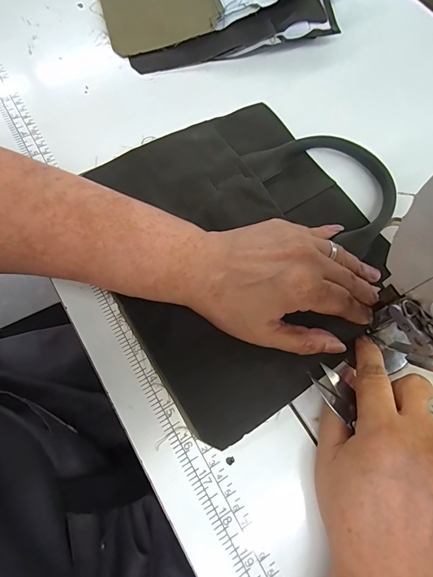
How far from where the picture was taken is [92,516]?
1.022ft

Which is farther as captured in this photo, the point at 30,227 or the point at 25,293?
the point at 25,293

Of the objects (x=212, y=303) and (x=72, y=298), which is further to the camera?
(x=72, y=298)

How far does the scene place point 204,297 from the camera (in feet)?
0.75

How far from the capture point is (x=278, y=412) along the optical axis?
23.7cm

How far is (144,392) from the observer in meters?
0.24

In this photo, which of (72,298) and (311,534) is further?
(72,298)

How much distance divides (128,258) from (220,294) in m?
0.06

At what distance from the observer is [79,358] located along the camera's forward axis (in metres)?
0.41

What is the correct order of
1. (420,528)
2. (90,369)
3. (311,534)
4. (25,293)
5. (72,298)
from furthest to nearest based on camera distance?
1. (25,293)
2. (90,369)
3. (72,298)
4. (311,534)
5. (420,528)

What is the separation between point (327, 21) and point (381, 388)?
38.9 cm

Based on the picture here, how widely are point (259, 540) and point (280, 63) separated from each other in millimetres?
442

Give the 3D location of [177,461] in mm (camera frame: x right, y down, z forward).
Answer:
(-26, 115, 225)

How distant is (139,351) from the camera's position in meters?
0.25

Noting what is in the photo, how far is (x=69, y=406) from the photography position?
400mm

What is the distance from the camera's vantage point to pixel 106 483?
1.065ft

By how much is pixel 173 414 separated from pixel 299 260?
0.445ft

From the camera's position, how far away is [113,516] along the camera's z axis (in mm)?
327

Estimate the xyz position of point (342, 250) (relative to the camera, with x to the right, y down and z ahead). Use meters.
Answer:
(0.095, -0.029, 0.256)

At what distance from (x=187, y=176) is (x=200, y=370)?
168 mm

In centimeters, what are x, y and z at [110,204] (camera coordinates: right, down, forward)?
(-7.0, -5.5, 22.3)

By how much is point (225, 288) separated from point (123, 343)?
9.0cm

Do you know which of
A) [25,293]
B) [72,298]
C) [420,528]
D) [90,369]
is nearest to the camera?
[420,528]
